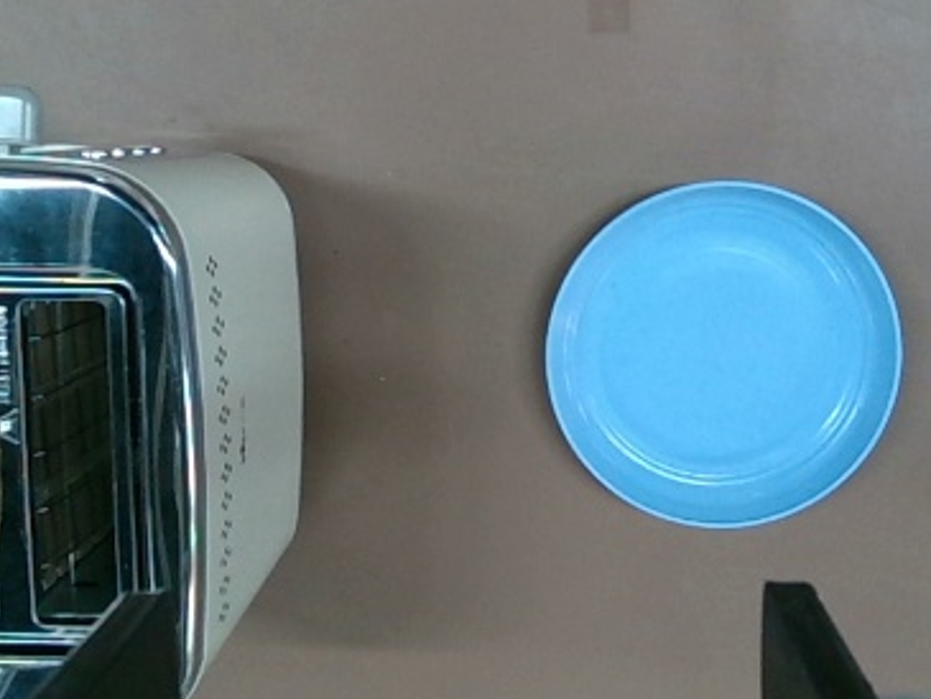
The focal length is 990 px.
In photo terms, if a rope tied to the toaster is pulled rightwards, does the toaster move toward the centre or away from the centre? toward the centre
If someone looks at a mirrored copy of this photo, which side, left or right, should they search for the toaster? right
